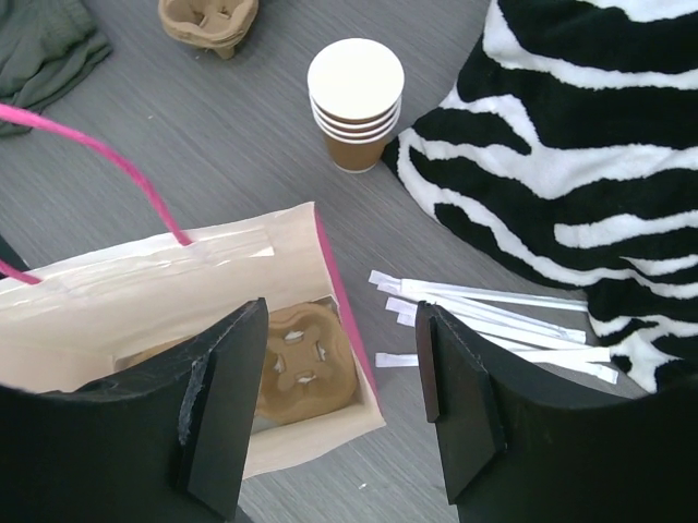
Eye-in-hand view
How far must I translate sideways so my jaws align with the bag at (81, 315)? Use inches. Roughly is fine.
left by 6

How deep is the bag at (81, 315) relative to the fingertips, in the gripper's pointing direction? Use inches. Roughly is fine. Leave out the unit.
2

